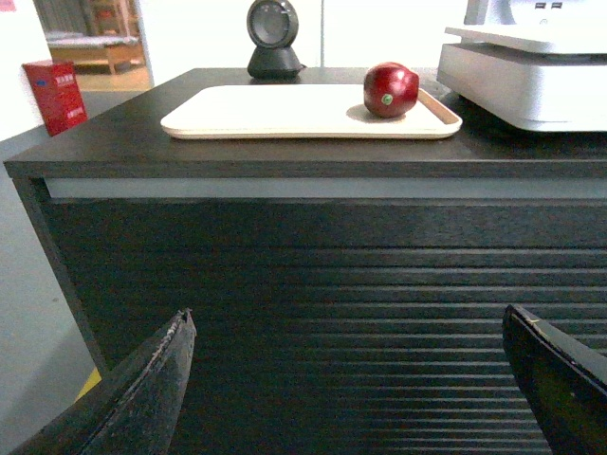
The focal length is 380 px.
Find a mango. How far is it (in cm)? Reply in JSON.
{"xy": [390, 90], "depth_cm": 40.2}
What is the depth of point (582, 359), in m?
0.076
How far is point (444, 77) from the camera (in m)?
0.535
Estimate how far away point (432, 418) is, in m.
0.485
